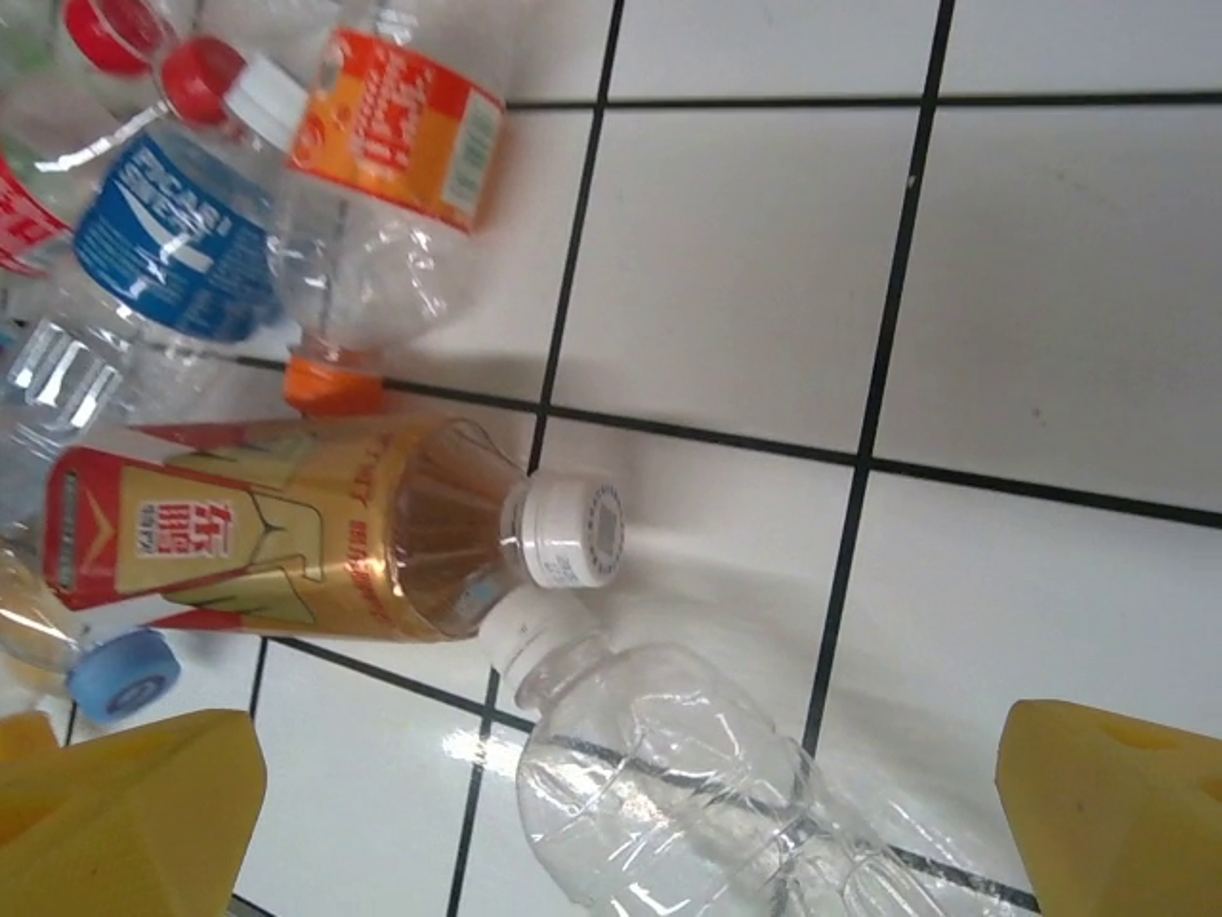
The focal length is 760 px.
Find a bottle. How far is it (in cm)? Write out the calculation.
Pixel: (371, 249)
Endpoints: (285, 180), (474, 218)
Span in pixels = √((474 − 285)² + (218 − 180)²) = 193 px
Physical span ≈ 5.6 cm
Depth = focal length × physical span / span in pixels = 760 × 5.6 / 193 = 22.1 cm
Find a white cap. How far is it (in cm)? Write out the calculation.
Pixel: (569, 533)
Endpoints: (571, 474), (571, 587)
Span in pixels = 587 − 474 = 113 px
Physical span ≈ 2.9 cm
Depth = focal length × physical span / span in pixels = 760 × 2.9 / 113 = 19.5 cm
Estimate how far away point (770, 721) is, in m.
0.210
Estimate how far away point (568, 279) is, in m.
0.244
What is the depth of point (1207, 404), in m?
0.177
